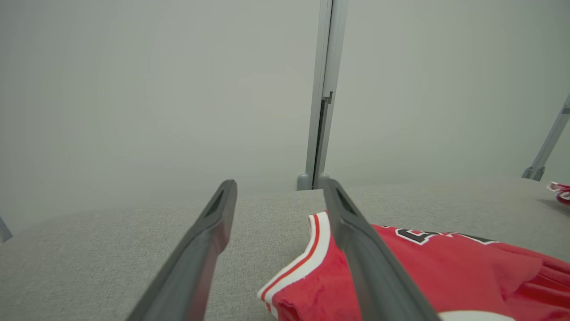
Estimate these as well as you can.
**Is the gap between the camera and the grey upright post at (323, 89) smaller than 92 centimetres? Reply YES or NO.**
YES

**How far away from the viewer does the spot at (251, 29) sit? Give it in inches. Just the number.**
21.1

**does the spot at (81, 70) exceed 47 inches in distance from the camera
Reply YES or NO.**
NO

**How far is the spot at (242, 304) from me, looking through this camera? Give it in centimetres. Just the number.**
20.0

